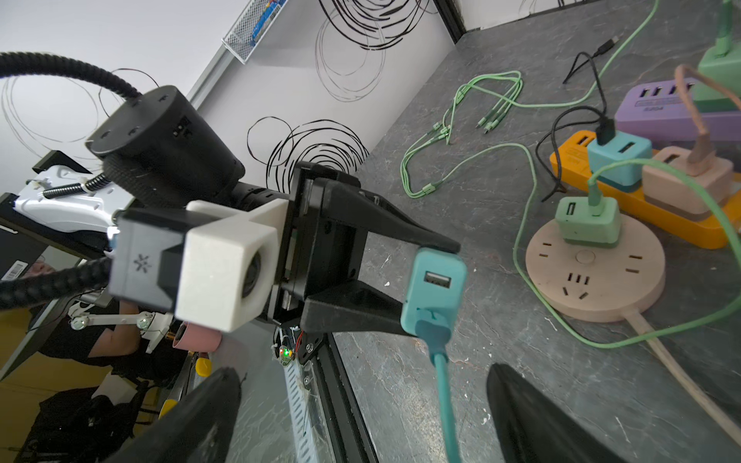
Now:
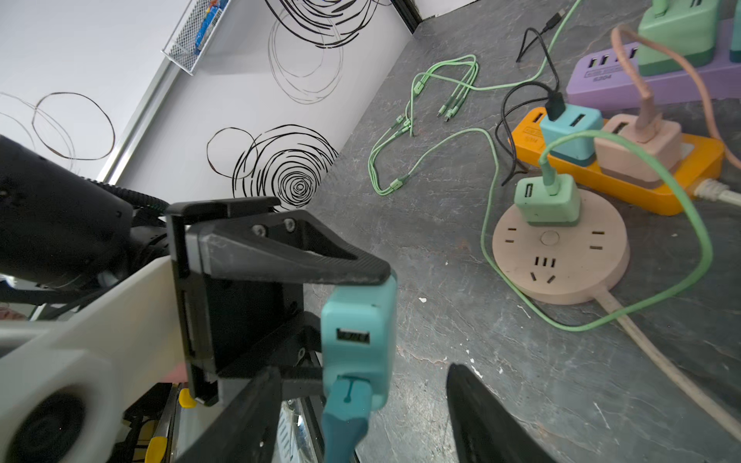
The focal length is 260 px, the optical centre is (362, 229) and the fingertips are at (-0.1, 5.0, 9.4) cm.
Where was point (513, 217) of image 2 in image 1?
[549, 233]
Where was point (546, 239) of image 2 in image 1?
[581, 258]
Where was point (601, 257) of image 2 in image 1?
[636, 281]
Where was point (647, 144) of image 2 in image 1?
[697, 178]
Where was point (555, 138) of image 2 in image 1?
[606, 163]
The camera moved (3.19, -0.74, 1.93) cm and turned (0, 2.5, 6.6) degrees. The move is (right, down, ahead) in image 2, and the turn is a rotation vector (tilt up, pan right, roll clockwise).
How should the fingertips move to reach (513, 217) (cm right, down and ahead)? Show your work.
In image 1: (549, 233)
Lens distortion: small
With the camera's turn undone = (549, 233) rotated by (0, -2.5, -6.6) degrees = (532, 213)
Disparity in x = 532 - 513 = 19 px
Pixels from centre = 532 - 362 = 170 px
Depth = (focal length * move right - pixels from centre * move ahead) / disparity = (260 * 3.19 - 170 * 1.93) / 19 = (829.4 - 328.1) / 19 = 501.3 / 19 = 26.4 cm
Right of the camera = (x - centre x) * depth / focal length = (513 - 362) * 26.4 / 260 = 15.3 cm
Down from the camera = (y - centre y) * depth / focal length = (217 - 229) * 26.4 / 260 = -1.2 cm
From the fingertips = (right, down, depth) - fingertips = (15.3, -1.2, 26.4) - (-0.1, 5.0, 9.4) = (15.4, -6.2, 17.0) cm
Between the fingers? no
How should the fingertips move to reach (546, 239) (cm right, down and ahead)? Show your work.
In image 1: (581, 258)
Lens distortion: small
With the camera's turn undone = (581, 258) rotated by (0, -2.5, -6.6) degrees = (564, 233)
Disparity in x = 564 - 546 = 18 px
Pixels from centre = 564 - 362 = 202 px
Depth = (focal length * move right - pixels from centre * move ahead) / disparity = (260 * 3.19 - 202 * 1.93) / 18 = (829.4 - 389.86) / 18 = 439.54 / 18 = 24.4 cm
Right of the camera = (x - centre x) * depth / focal length = (546 - 362) * 24.4 / 260 = 17.3 cm
Down from the camera = (y - centre y) * depth / focal length = (239 - 229) * 24.4 / 260 = 0.9 cm
From the fingertips = (right, down, depth) - fingertips = (17.3, 0.9, 24.4) - (-0.1, 5.0, 9.4) = (17.4, -4.1, 15.0) cm
Between the fingers? no
